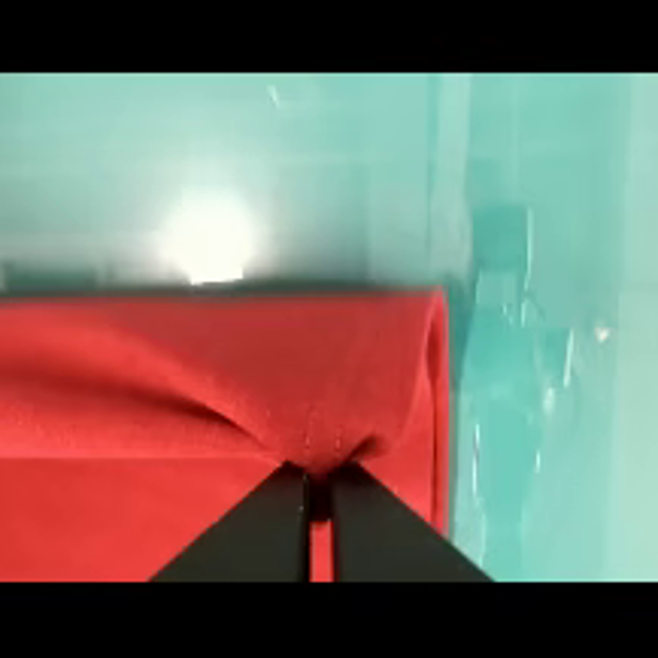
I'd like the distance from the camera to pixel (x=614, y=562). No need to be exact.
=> 31 centimeters
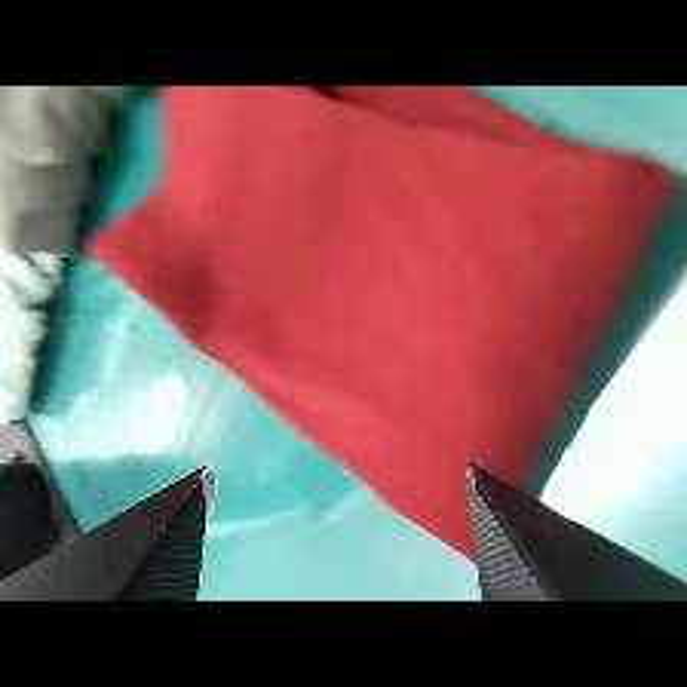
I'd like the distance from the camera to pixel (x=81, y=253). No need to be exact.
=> 62 centimeters
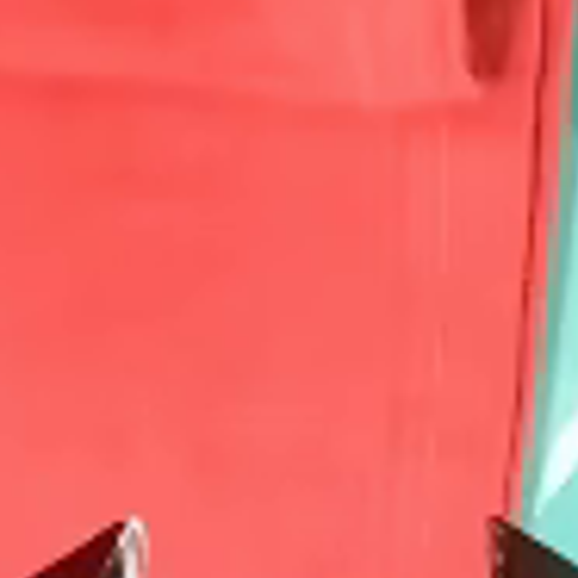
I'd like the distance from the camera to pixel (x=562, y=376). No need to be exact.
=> 29 centimeters
